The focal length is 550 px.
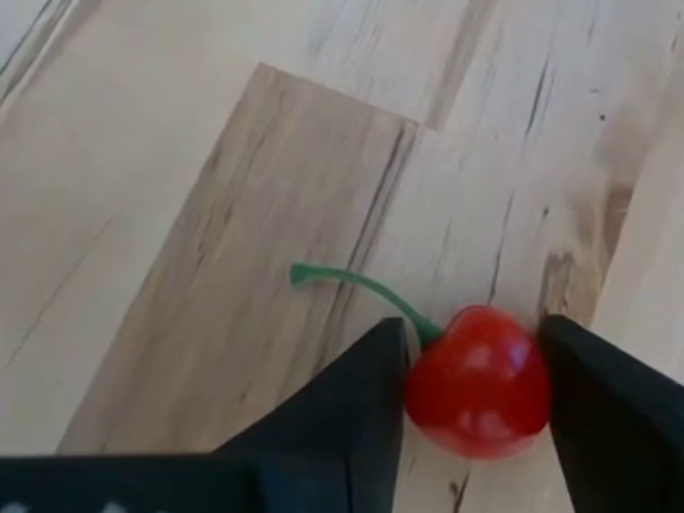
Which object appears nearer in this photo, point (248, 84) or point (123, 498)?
point (123, 498)

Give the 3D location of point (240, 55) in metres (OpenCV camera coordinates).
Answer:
(-0.023, -0.047, 0.131)

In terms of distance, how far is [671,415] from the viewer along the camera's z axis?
6.1 cm

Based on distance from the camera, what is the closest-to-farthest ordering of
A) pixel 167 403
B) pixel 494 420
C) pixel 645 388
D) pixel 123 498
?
pixel 123 498, pixel 645 388, pixel 494 420, pixel 167 403

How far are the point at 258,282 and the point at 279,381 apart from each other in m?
0.021

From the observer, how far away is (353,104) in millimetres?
126

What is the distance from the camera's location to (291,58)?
0.130 m

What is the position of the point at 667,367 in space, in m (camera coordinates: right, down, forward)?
(0.070, 0.024, 0.109)

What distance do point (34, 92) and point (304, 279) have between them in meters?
0.076

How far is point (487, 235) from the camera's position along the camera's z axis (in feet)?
0.386

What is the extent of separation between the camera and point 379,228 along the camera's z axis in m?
0.120

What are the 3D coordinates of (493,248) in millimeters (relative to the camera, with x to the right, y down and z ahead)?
(33, -2, 117)

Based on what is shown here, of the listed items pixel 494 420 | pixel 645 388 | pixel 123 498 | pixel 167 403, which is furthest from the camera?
pixel 167 403

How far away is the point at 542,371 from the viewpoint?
9.6 centimetres

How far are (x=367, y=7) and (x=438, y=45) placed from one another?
0.78 inches

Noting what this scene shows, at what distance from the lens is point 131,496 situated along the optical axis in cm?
3.7

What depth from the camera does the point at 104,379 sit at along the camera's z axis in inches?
4.69

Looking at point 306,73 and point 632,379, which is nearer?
point 632,379

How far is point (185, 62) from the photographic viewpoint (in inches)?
5.19

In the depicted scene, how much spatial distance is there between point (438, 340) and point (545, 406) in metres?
0.023

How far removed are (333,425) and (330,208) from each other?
6.5cm

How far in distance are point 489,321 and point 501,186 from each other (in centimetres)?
3.6

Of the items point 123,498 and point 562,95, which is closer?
point 123,498
